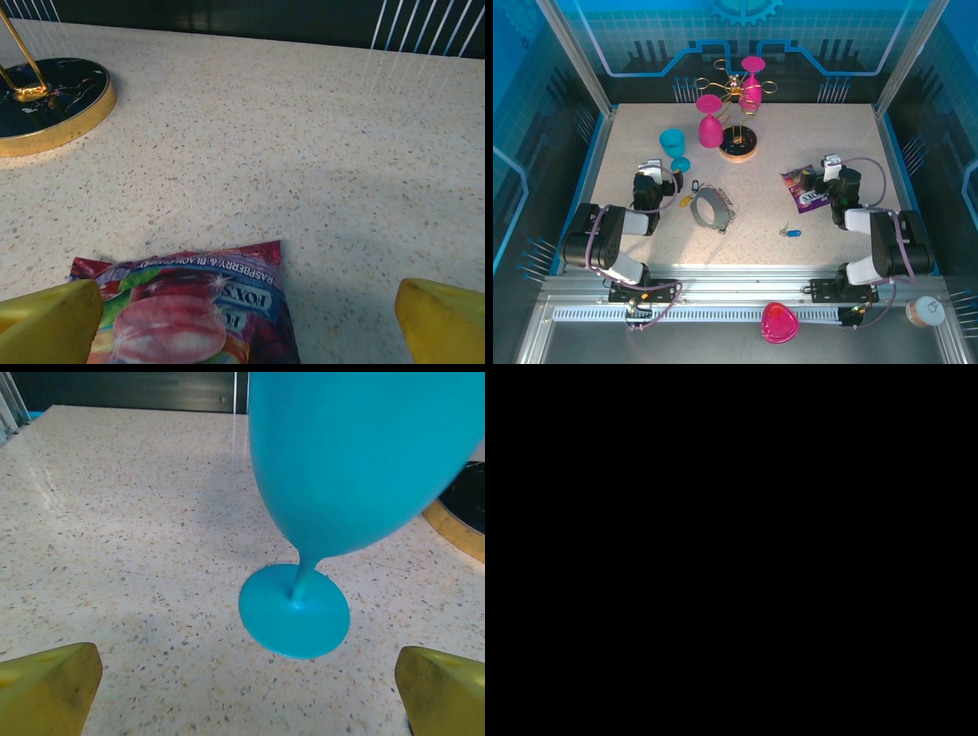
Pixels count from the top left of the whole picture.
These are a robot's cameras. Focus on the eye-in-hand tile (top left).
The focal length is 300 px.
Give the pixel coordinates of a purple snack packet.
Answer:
(189, 310)

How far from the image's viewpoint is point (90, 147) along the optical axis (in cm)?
27.5

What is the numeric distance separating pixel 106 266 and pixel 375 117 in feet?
0.888

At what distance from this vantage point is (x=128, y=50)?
41.1 cm

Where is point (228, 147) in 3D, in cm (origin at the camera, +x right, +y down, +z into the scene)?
(-1.4, -3.5, 27.1)

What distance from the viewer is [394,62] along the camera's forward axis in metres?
0.371

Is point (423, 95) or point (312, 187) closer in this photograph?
point (312, 187)

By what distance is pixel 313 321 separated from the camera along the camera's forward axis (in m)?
0.169

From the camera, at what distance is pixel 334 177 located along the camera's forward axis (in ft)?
0.796

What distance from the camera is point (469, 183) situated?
0.768ft

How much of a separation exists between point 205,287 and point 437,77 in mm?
359

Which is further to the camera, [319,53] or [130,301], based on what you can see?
[319,53]

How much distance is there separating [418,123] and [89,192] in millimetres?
306

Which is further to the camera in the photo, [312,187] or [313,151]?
[313,151]

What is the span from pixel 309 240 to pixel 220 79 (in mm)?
230

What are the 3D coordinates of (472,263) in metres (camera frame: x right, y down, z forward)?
(0.147, 0.051, 0.189)

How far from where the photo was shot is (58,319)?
7.5 cm

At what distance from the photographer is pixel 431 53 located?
1.281 ft
